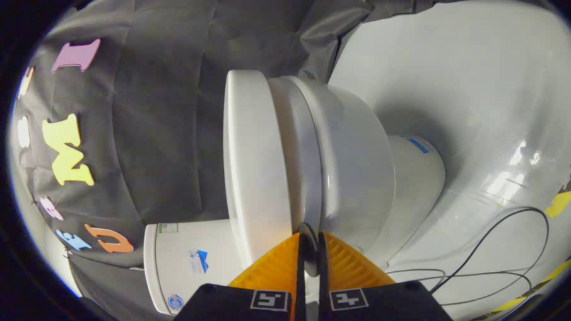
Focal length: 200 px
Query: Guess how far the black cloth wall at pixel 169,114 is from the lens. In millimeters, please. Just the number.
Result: 783
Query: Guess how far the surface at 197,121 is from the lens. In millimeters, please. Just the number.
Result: 864
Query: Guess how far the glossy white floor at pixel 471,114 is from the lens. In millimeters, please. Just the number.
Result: 324
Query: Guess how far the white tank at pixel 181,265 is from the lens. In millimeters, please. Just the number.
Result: 414
